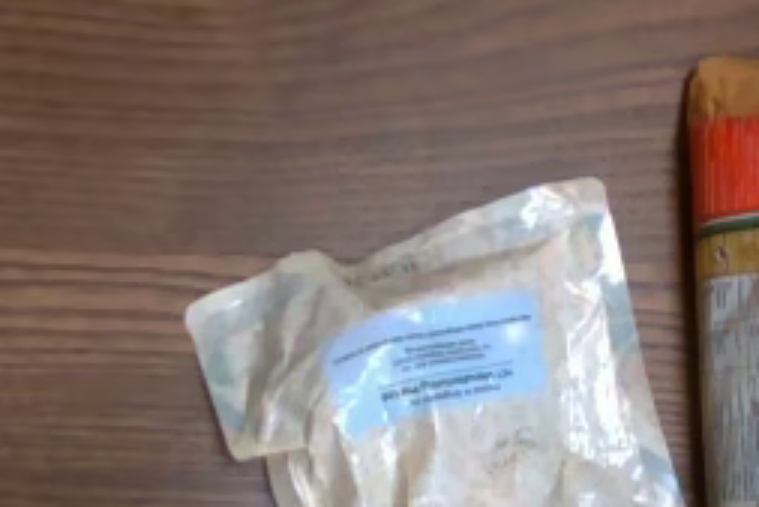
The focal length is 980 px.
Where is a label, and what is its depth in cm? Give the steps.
Location: (445, 355)
Edge pixels: (422, 306), (447, 407)
Apparent size = sqrt((447 - 422)^2 + (407 - 306)^2) = 104 px
Physical size: about 3.3 cm
Distance from the camera = focal length * physical size / apparent size = 980 * 3.3 / 104 = 31.1 cm
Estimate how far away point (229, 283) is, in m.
0.33
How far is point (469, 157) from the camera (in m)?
0.35
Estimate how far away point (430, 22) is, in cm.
35.4
